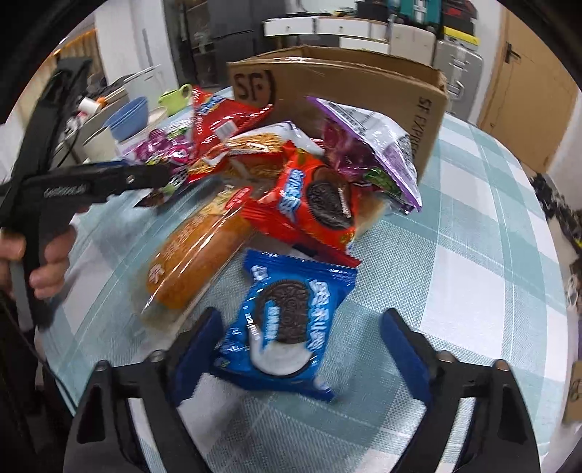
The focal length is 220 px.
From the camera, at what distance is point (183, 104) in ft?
2.21

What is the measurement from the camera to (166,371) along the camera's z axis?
0.203ft

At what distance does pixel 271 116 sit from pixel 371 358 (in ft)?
0.82

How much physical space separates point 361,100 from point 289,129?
0.224 ft

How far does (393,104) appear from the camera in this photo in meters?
0.14

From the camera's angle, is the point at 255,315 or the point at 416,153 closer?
the point at 255,315

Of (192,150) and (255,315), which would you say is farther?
(192,150)

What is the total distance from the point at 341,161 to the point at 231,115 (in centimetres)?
12.5

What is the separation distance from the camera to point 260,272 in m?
0.12

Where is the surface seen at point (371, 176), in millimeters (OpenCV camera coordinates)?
(46, -49, 135)

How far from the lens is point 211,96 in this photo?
17.9 centimetres

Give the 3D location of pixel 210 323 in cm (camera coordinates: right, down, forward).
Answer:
(-4.4, 3.5, 9.8)

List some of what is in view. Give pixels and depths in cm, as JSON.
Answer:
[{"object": "red Oreo pack", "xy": [313, 200], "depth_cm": 11.4}, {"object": "orange bread pack", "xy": [196, 255], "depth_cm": 12.1}, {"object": "blue Oreo pack", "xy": [287, 320], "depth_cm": 10.1}, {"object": "purple-topped bag", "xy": [367, 146], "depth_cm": 12.1}, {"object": "open SF cardboard box", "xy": [346, 84], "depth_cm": 14.8}]

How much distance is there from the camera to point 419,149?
0.518ft

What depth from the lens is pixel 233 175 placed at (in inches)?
6.48

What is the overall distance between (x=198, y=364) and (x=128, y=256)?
151 millimetres

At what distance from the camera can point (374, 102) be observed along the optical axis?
0.15 meters

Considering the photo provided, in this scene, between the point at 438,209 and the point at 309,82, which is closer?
the point at 309,82
